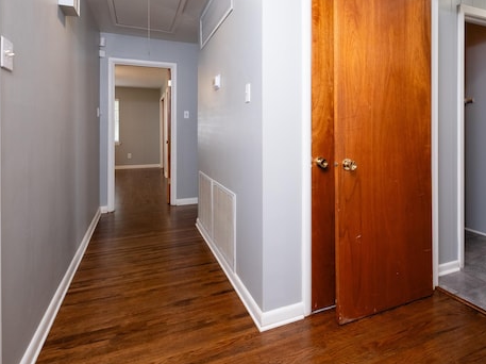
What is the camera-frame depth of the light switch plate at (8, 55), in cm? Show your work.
Edges: (7, 38), (7, 70)
True span parallel to the image plane ≈ 12.2 cm
Span in the image = 70 - 38 = 32 px
Focal length ≈ 300 px
Depth = focal length × true span / span in the image = 300 × 12.2 / 32 = 114.4 cm
